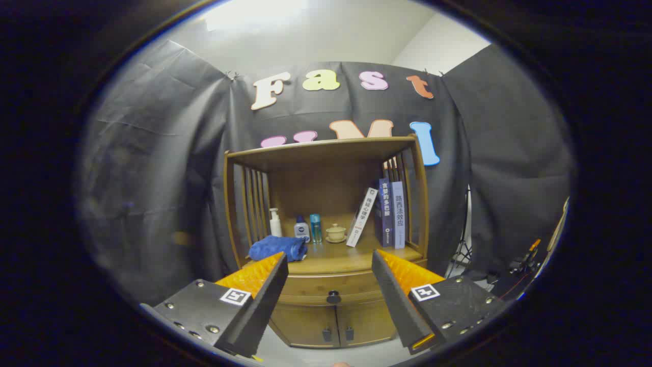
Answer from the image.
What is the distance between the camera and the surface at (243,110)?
About 87.6 cm
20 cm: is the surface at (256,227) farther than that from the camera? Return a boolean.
True
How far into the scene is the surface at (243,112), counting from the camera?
About 87.4 cm
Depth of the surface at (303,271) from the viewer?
About 39.8 cm
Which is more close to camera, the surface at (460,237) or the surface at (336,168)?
The surface at (336,168)
